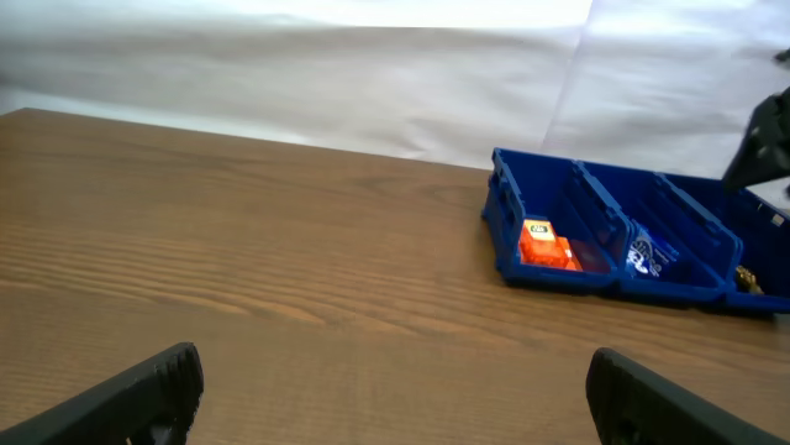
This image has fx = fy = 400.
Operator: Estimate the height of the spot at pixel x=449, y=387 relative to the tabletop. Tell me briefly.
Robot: Its height is 0.0 inches.
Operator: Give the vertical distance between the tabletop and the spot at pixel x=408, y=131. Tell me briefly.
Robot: It's 1.9 inches up.
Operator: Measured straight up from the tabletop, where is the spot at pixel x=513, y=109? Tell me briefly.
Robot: Its height is 4.0 inches.
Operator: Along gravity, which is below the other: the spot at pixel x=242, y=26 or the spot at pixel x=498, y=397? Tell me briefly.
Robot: The spot at pixel x=498, y=397 is lower.
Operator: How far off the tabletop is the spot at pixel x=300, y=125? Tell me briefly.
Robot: Its height is 1.3 inches.
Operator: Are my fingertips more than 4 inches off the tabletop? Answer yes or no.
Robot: yes
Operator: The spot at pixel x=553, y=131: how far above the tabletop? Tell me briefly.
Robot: It's 3.1 inches up.
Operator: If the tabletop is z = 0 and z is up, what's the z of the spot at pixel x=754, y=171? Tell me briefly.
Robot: Its height is 5.5 inches.
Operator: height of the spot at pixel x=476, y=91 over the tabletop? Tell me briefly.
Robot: It's 4.7 inches up.
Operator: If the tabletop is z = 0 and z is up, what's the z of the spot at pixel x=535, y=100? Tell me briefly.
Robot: It's 4.6 inches up.
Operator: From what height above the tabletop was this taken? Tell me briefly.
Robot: The camera is at 9.6 inches.
